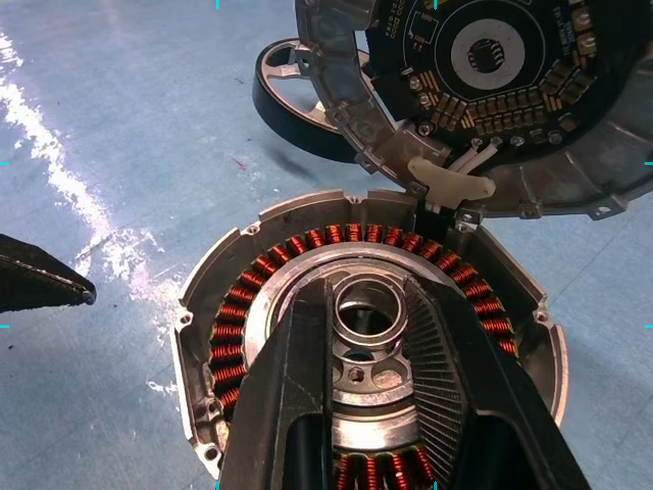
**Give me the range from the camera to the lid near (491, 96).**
101 mm.

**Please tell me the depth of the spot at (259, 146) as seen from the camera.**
About 220 mm.

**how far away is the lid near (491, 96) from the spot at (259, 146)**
roughly 142 mm

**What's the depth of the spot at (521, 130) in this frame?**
Its depth is about 104 mm.

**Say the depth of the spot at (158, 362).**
It's about 137 mm away.

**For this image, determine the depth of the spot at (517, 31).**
88 mm from the camera.

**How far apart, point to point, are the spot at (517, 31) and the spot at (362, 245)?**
My estimate is 68 mm.

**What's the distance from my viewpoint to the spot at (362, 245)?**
About 126 mm.

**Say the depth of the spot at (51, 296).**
106 mm.

